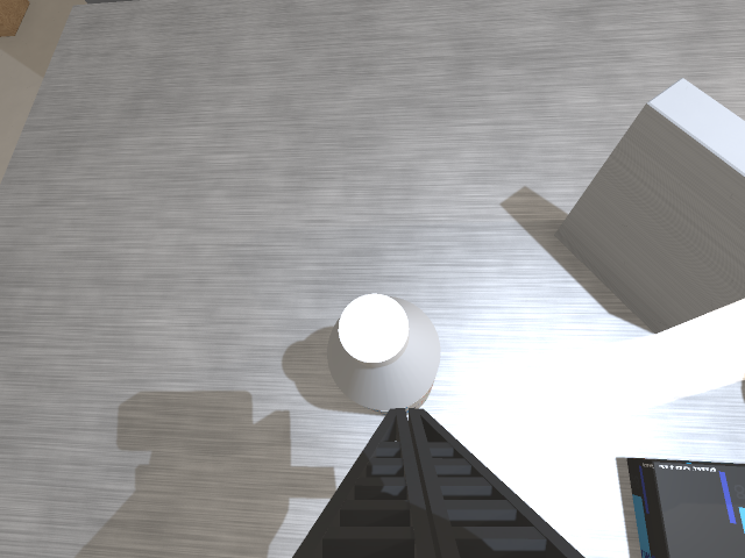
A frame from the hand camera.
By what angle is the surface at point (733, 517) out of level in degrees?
0
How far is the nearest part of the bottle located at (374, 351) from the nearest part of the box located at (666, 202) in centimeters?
15.7
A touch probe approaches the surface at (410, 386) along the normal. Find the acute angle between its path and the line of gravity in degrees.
63
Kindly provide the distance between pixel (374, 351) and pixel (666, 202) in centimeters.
20.4
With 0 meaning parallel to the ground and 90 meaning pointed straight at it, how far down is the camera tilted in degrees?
69
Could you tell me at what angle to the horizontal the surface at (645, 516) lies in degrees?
90
